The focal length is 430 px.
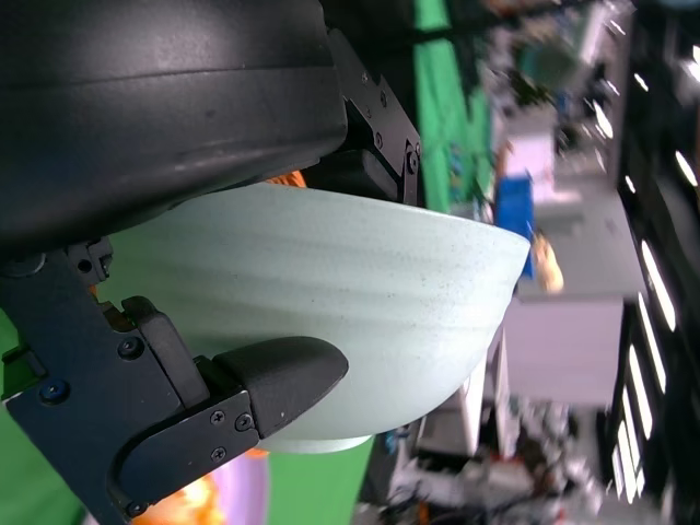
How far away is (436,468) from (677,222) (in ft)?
12.820

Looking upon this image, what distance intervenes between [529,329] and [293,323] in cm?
439.8

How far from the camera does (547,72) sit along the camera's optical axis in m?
1.278

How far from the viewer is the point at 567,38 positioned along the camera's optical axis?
1.274 m

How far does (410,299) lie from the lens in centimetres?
11.5

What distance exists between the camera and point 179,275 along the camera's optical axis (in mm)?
111

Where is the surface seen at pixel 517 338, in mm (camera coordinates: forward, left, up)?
(4199, -1584, -736)

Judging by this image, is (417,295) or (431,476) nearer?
(417,295)

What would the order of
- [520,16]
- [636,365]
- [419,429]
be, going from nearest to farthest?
1. [520,16]
2. [419,429]
3. [636,365]

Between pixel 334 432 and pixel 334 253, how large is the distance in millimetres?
59

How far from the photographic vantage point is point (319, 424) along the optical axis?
126 millimetres

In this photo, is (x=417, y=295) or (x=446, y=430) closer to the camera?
(x=417, y=295)

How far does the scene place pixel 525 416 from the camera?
264.1 cm

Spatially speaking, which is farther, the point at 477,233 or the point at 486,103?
the point at 486,103

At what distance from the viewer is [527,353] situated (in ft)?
13.921

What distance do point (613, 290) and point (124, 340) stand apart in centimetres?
138.3

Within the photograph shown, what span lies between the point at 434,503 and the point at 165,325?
2.867 meters

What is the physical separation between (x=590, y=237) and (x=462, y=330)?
1.452 metres

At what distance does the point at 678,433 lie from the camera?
15.018 ft

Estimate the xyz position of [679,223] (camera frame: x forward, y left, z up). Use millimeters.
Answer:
(4614, -3530, 439)

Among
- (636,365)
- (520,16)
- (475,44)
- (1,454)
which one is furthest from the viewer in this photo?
(636,365)

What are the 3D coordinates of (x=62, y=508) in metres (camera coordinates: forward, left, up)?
(0.283, 0.197, -0.164)

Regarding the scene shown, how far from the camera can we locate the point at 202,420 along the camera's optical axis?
7.8 centimetres
